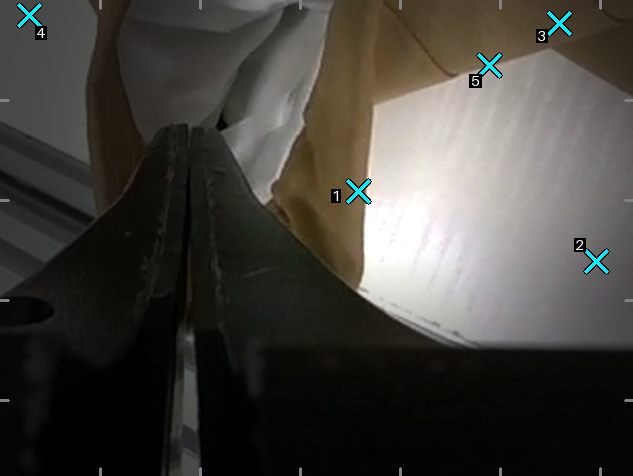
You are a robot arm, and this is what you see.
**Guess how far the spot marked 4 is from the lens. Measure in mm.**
268

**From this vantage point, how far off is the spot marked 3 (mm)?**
190

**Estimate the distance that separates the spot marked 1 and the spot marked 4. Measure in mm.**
140

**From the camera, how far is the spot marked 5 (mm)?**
206

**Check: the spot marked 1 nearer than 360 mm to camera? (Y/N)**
Y.

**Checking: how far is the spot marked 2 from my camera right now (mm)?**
235

